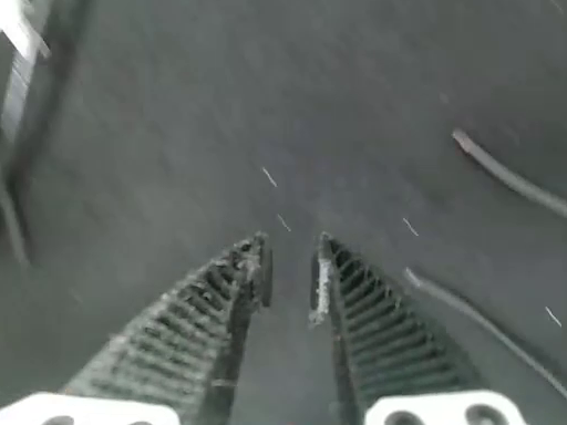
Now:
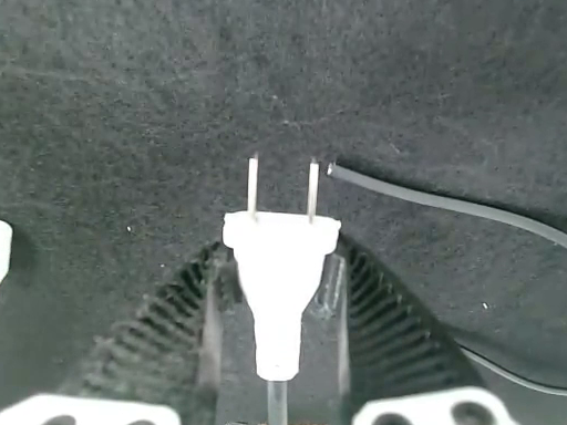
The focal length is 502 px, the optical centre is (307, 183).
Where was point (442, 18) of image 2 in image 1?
[551, 28]
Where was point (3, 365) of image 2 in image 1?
[62, 312]
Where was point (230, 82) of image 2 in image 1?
[388, 49]
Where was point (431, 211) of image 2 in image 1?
[515, 193]
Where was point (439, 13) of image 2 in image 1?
[550, 25]
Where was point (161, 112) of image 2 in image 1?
[326, 64]
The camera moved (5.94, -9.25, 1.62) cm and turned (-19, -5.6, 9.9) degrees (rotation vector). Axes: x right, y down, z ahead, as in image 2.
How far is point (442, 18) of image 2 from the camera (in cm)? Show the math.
In image 1: (551, 28)
Lens distortion: small
With the camera's turn undone = (551, 28) rotated by (19, 5.6, -9.9) degrees = (619, -261)
Shift in y = -261 − 18 = -279 px
Pixels from centre = -261 − 183 = -444 px
Depth = (focal length × move down − pixels from centre × move ahead) / shift = (502 × (-9.25) − (-444) × 1.62) / (-279) = (-4643.5 − (-719.28)) / (-279) = -3924.22 / (-279) = 14.1 cm
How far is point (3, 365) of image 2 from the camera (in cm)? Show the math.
In image 1: (62, 312)
Lens distortion: small
With the camera's turn undone = (62, 312) rotated by (19, 5.6, -9.9) degrees = (138, 175)
Shift in y = 175 − 365 = -190 px
Pixels from centre = 175 − 183 = -8 px
Depth = (focal length × move down − pixels from centre × move ahead) / shift = (502 × (-9.25) − (-8) × 1.62) / (-190) = (-4643.5 − (-12.96)) / (-190) = -4630.54 / (-190) = 24.4 cm
